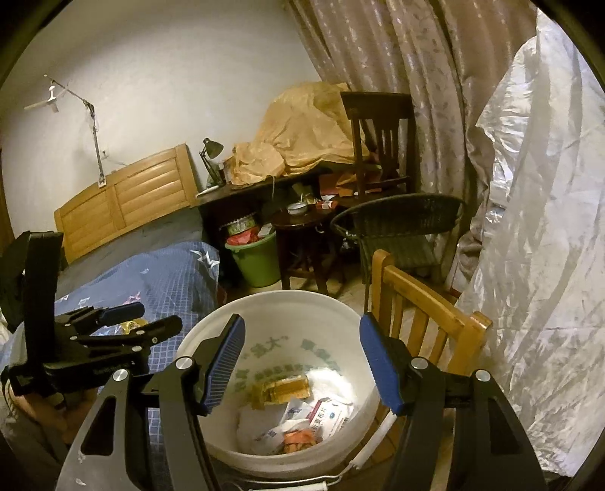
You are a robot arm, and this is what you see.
Prompt: Along the viewing direction, how far away is pixel column 414, row 175? [inches]
Response: 43 inches.

Prompt: Please report how much more distance separates the camera from pixel column 159, row 101 than from pixel column 359, row 133. [inches]
Response: 18 inches.

Prompt: Tell me the depth offset from pixel column 235, row 443 to pixel column 159, row 119. [inches]
Response: 45 inches.

Prompt: Pixel column 442, row 332 — depth? [inches]
Response: 11 inches.

Prompt: Tell me the distance between pixel column 235, row 443 and pixel column 159, row 119. [inches]
Response: 84 inches.

